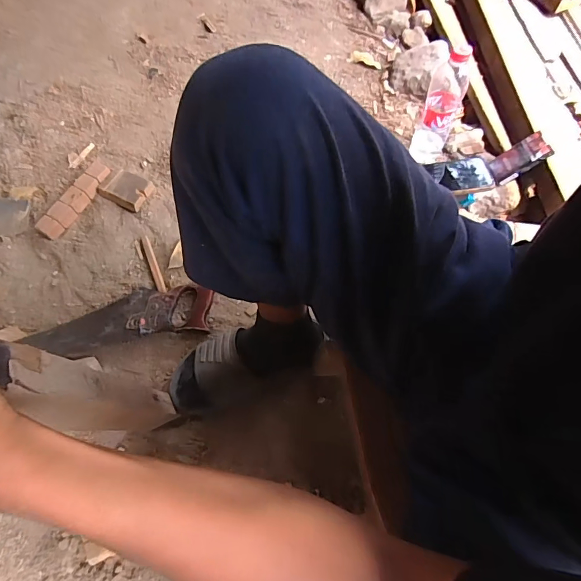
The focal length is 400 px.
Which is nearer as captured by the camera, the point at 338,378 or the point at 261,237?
the point at 261,237

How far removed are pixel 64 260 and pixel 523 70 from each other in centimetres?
113.8

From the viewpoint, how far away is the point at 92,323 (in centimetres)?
65.9

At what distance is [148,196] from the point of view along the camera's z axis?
807mm

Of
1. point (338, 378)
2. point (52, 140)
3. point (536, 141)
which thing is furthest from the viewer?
point (52, 140)

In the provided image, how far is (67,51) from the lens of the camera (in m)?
1.016

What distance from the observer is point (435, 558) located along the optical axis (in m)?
0.244

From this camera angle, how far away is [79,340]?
64.2 cm

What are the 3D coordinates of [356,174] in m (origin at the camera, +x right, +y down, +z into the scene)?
(0.044, -0.081, 0.282)

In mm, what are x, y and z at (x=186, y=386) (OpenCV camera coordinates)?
(-162, 146, 598)

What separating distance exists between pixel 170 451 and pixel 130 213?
471mm

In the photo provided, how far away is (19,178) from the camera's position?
2.600ft

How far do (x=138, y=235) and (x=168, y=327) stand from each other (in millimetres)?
226

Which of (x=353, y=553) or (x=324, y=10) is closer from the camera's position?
(x=353, y=553)

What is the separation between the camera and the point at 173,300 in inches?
27.22

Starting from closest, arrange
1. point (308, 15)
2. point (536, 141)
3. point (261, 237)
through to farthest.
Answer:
1. point (261, 237)
2. point (536, 141)
3. point (308, 15)

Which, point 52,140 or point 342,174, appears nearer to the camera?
point 342,174

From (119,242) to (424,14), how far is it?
3.226 ft

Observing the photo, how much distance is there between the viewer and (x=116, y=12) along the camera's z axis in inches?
42.57

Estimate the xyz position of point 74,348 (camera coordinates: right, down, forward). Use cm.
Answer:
(-36.9, 9.9, 64.0)

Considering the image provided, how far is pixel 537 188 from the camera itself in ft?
2.824

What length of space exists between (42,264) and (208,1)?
91.4 cm

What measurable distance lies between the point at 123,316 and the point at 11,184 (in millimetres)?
426
